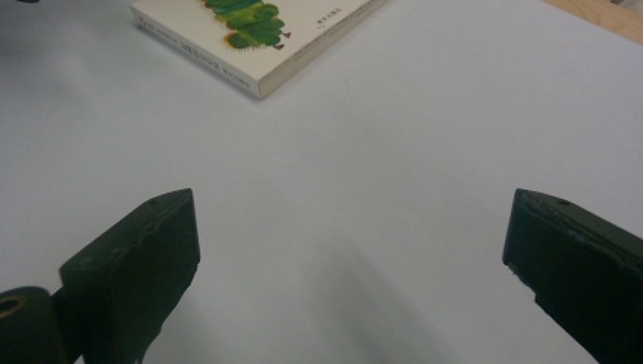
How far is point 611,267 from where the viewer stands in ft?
0.207

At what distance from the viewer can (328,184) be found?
0.176 meters

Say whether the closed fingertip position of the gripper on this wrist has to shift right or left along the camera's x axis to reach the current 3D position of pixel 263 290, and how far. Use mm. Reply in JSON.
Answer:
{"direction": "left", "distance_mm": 34}

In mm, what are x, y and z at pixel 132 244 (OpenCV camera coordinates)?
(-37, 12, 65)

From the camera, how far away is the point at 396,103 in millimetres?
210

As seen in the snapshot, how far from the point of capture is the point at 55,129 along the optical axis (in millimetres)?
192

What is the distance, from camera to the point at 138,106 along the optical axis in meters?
0.204

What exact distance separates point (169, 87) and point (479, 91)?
0.205m

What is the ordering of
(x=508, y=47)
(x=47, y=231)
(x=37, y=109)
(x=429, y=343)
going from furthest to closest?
(x=508, y=47) > (x=37, y=109) > (x=47, y=231) > (x=429, y=343)

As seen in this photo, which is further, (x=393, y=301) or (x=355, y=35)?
(x=355, y=35)

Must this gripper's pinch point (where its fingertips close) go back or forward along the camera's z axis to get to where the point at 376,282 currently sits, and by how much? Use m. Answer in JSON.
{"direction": "forward", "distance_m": 0.036}

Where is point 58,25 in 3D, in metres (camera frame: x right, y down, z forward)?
(-0.198, -0.120, 0.248)

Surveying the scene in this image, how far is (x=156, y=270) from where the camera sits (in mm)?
72

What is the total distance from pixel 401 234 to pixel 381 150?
0.052 m

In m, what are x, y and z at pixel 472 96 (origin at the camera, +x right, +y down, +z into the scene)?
(0.100, -0.057, 0.215)

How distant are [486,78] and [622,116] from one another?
8.6 cm

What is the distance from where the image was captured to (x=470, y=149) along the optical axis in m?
0.191

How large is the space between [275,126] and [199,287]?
9.9 centimetres

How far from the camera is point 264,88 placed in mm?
204

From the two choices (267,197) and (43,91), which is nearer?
(267,197)

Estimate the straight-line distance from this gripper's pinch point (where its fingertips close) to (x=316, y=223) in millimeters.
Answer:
53

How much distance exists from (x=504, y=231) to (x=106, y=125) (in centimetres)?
22.9

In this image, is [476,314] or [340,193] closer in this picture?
[476,314]

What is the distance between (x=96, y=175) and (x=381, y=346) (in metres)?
0.167

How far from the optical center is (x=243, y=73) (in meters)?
0.201

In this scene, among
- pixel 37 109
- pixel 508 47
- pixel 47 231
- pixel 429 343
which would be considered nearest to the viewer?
pixel 429 343

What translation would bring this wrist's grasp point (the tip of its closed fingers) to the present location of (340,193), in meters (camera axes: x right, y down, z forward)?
(0.002, -0.003, 0.060)
